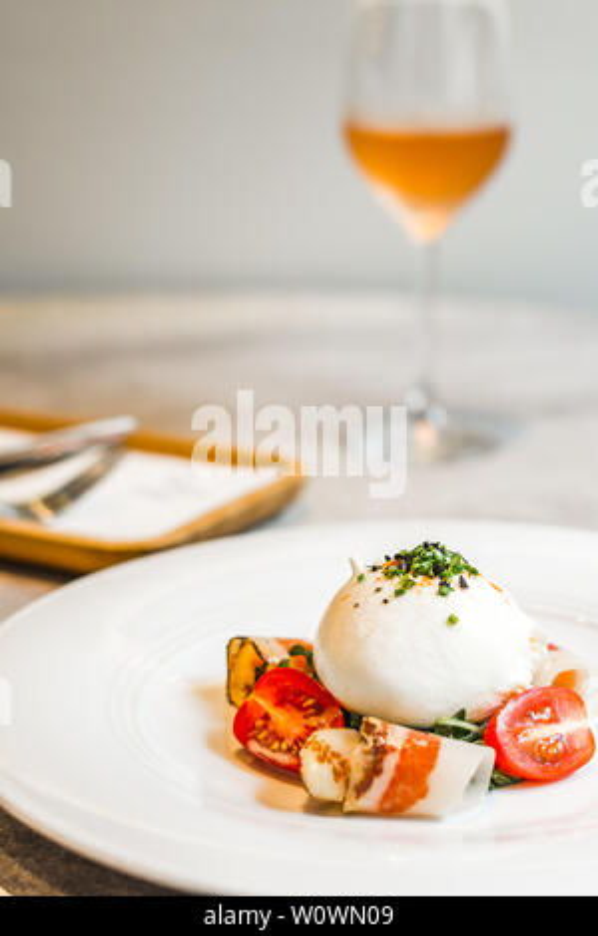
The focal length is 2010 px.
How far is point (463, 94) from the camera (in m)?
0.978
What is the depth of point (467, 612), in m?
0.659
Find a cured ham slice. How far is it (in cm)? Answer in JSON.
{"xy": [395, 771], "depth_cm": 59.5}
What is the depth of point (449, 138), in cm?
97.1
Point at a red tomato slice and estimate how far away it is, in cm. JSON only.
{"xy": [284, 715], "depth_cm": 63.1}
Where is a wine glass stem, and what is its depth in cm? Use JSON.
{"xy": [425, 333], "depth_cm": 107.0}
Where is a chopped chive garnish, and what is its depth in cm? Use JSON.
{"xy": [427, 568], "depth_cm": 66.9}
